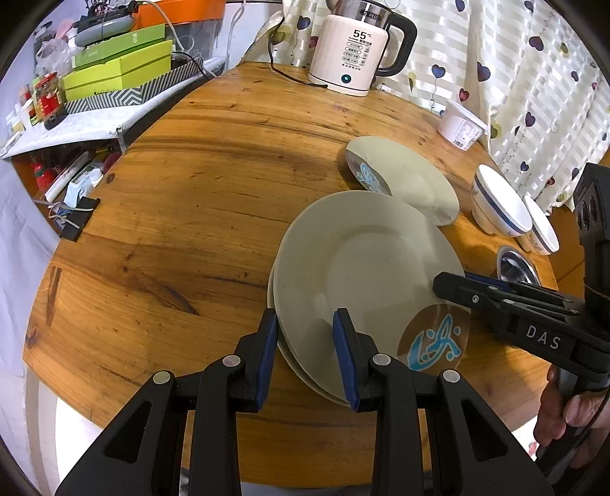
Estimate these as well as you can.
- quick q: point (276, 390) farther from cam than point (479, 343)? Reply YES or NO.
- NO
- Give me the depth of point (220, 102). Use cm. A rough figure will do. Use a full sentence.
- In this image, the depth of point (220, 102) is roughly 29 cm.
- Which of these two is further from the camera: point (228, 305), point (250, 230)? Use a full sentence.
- Of point (228, 305) and point (250, 230), the one sitting further away is point (250, 230).
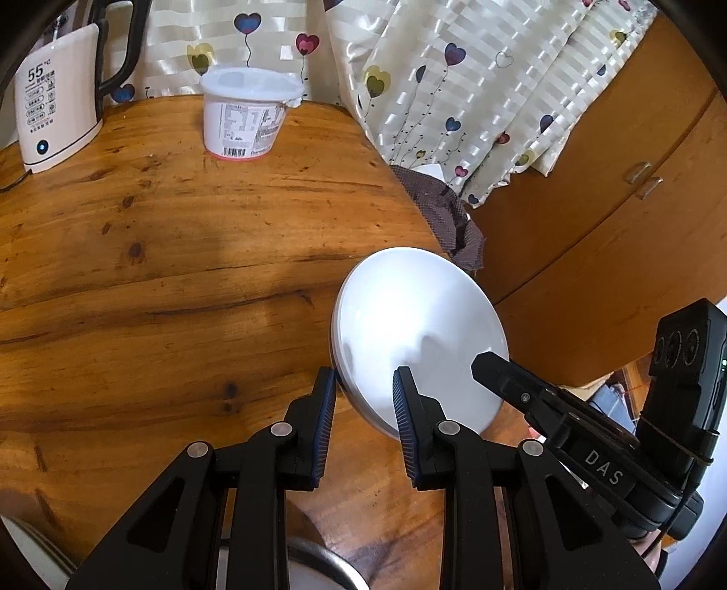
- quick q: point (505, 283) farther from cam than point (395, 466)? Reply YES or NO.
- YES
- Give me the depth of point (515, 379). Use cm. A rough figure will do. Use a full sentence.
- In this image, the depth of point (515, 379) is roughly 13 cm.
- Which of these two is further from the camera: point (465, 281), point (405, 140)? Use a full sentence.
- Of point (465, 281) and point (405, 140), the one sitting further away is point (405, 140).
